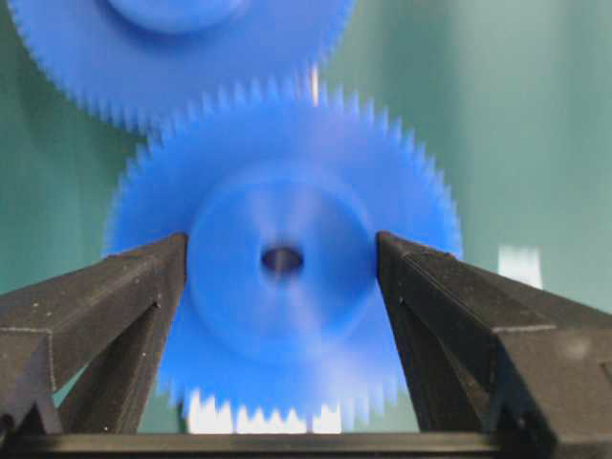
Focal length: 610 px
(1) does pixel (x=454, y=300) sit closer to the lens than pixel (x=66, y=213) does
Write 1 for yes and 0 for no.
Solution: 1
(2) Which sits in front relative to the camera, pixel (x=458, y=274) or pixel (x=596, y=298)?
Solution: pixel (x=458, y=274)
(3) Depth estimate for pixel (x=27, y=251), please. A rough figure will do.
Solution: 26 cm
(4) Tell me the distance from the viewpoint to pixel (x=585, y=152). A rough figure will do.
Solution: 24 cm
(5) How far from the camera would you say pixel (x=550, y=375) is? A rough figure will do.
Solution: 9 cm
